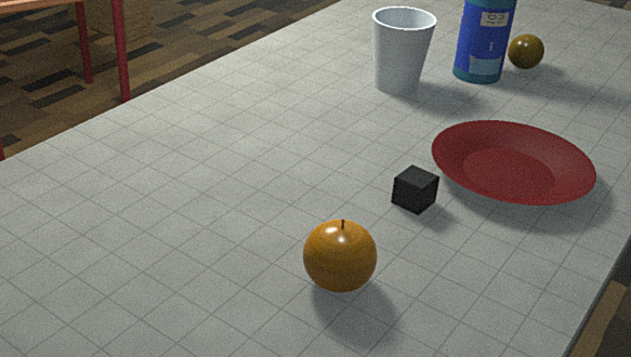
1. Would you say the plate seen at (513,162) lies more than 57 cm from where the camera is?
yes
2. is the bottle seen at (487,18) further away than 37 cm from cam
yes
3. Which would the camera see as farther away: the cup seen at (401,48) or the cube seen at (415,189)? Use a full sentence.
Of the cup seen at (401,48) and the cube seen at (415,189), the one with the larger depth is the cup.
